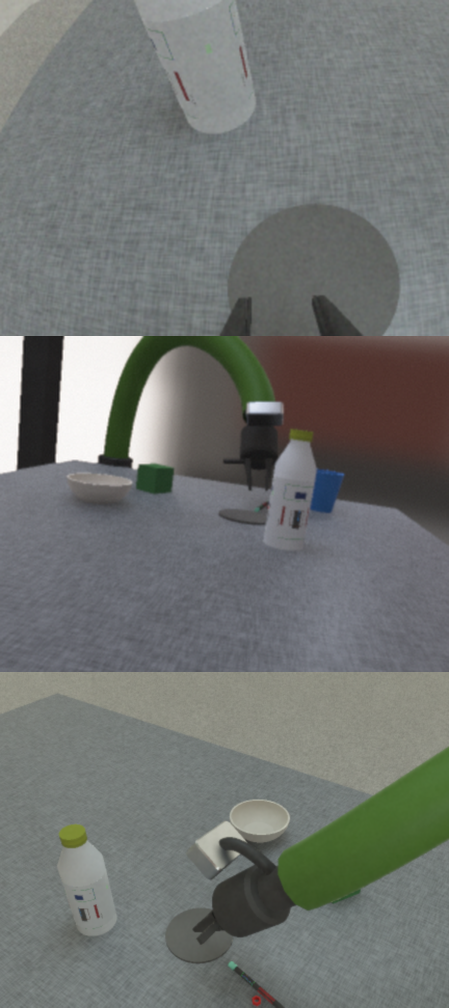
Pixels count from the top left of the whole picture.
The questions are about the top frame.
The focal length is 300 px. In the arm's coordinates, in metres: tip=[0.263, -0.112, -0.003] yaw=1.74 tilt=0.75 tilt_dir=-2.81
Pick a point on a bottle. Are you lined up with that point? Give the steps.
Bottle: at (190, 12)
Going straight down, the gripper lands at: (286, 311)
Gap right in the picture ≈ -0.036 m
Gap up in the picture ≈ 0.123 m
Picture right, in the arm's axes = (cos(yaw), sin(yaw)) = (cos(1.74), sin(1.74)) = (-0.168, 0.986)
Picture up, in the arm's axes = (-sin(yaw), cos(yaw)) = (-0.986, -0.168)
Move = gap right × picture right + gap up × picture up = -0.036 × (-0.168, 0.986) + 0.123 × (-0.986, -0.168) = (-0.115, -0.056) m
New position = tip + move = (0.263, -0.112) + (-0.115, -0.056) = (0.148, -0.168) m
Length of the move = √((-0.115)² + (-0.056)²) = 0.128 m
Lined up (within 0.02 m)? 0.128 ≥ 0.02, so no
